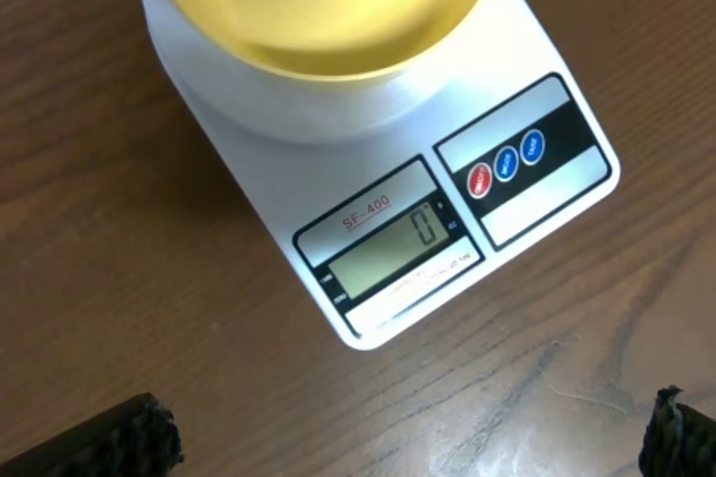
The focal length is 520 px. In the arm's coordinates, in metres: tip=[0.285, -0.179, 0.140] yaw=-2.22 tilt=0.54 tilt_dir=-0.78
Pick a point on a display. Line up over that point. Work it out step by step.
Display: at (394, 248)
Going straight down, the gripper lands at: (386, 346)
Error right in the image ≈ 0.003 m
Error up in the image ≈ 0.045 m
Image right, in the arm's axes = (cos(yaw), sin(yaw)) = (cos(-2.22), sin(-2.22)) = (-0.605, -0.797)
Image up, in the arm's axes = (-sin(yaw), cos(yaw)) = (0.797, -0.605)
Move = error right * image right + error up * image up = 0.003 * (-0.605, -0.797) + 0.045 * (0.797, -0.605) = (0.034, -0.030) m
New position = tip + move = (0.285, -0.179) + (0.034, -0.030) = (0.319, -0.209) m
Length of the move = sqrt(0.034^2 + (-0.030)^2) = 0.045 m
Lined up before moving (within 0.02 m)? 0.045 >= 0.02, so no
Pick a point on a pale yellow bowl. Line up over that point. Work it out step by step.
Pale yellow bowl: at (320, 22)
Going straight down, the gripper lands at: (386, 346)
Error right in the image ≈ -0.030 m
Error up in the image ≈ 0.132 m
Image right, in the arm's axes = (cos(yaw), sin(yaw)) = (cos(-2.22), sin(-2.22)) = (-0.605, -0.797)
Image up, in the arm's axes = (-sin(yaw), cos(yaw)) = (0.797, -0.605)
Move = error right * image right + error up * image up = -0.030 * (-0.605, -0.797) + 0.132 * (0.797, -0.605) = (0.123, -0.056) m
New position = tip + move = (0.285, -0.179) + (0.123, -0.056) = (0.408, -0.235) m
Length of the move = sqrt(0.123^2 + (-0.056)^2) = 0.135 m
Lined up before moving (within 0.02 m)? 0.135 >= 0.02, so no
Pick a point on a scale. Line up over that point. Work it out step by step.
Scale: at (411, 174)
Going straight down, the gripper lands at: (386, 346)
Error right in the image ≈ 0.009 m
Error up in the image ≈ 0.077 m
Image right, in the arm's axes = (cos(yaw), sin(yaw)) = (cos(-2.22), sin(-2.22)) = (-0.605, -0.797)
Image up, in the arm's axes = (-sin(yaw), cos(yaw)) = (0.797, -0.605)
Move = error right * image right + error up * image up = 0.009 * (-0.605, -0.797) + 0.077 * (0.797, -0.605) = (0.056, -0.054) m
New position = tip + move = (0.285, -0.179) + (0.056, -0.054) = (0.341, -0.233) m
Length of the move = sqrt(0.056^2 + (-0.054)^2) = 0.078 m
Lined up before moving (within 0.02 m)? 0.078 >= 0.02, so no
